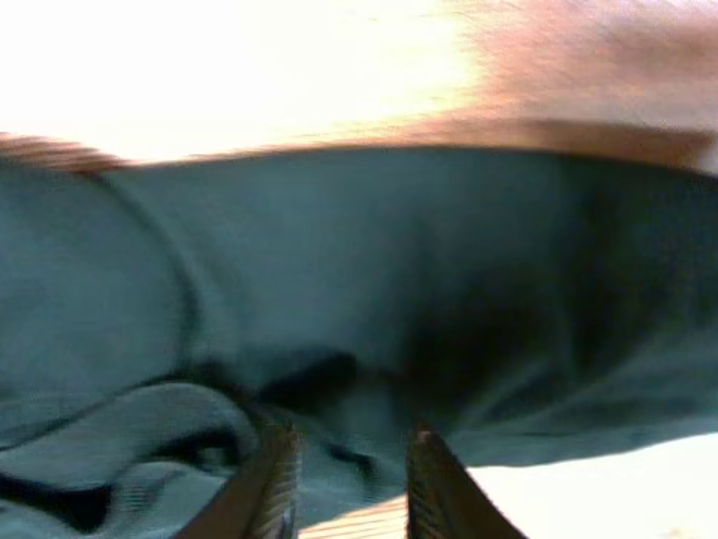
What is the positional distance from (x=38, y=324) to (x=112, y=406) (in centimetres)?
3.9

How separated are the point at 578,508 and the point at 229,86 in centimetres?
26.8

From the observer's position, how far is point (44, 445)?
17.2 centimetres

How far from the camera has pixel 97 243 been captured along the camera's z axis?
0.148 metres

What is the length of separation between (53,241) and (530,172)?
158 mm

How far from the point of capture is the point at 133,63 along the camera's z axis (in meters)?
0.139

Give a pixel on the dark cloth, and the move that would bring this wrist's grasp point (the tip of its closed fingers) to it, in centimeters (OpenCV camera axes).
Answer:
[476, 270], offset (4.5, -3.4, 8.4)

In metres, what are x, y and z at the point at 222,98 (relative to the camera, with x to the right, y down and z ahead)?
(-0.042, -0.052, 0.147)

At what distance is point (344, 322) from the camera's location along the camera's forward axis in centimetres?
17.9

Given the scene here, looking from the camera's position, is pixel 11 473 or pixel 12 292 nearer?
pixel 12 292

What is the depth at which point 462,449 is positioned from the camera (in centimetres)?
20.6

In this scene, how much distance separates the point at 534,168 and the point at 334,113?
7.4cm

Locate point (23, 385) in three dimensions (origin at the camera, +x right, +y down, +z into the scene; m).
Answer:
(-0.113, 0.039, 0.162)

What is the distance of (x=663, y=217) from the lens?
18.3cm

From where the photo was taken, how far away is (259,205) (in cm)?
15.7

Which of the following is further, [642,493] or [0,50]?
[642,493]

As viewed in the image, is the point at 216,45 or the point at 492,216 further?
the point at 492,216

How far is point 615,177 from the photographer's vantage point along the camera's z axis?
0.585ft
